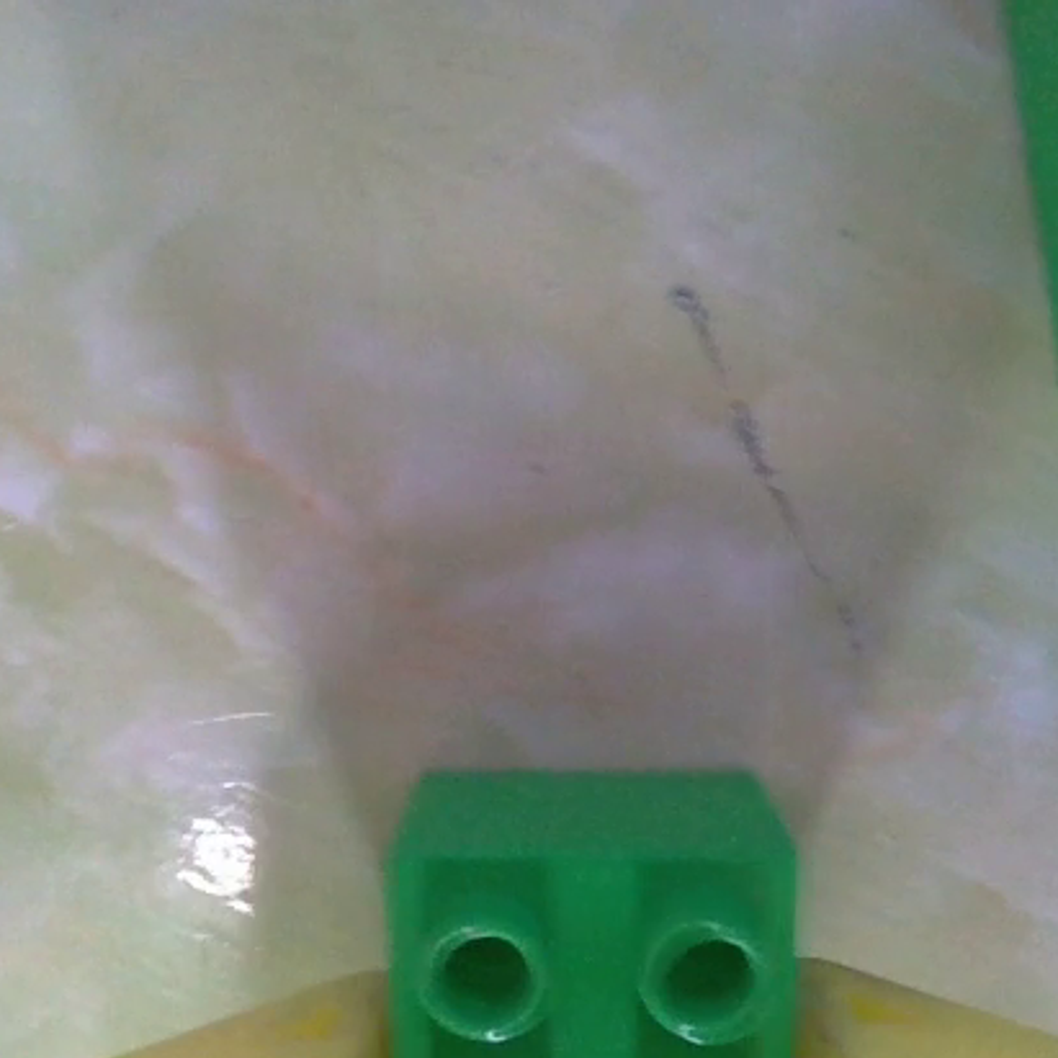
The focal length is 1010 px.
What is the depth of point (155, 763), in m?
0.094
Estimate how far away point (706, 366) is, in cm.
8.7
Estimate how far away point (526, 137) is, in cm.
8.4
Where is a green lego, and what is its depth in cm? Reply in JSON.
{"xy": [595, 992], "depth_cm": 7.8}
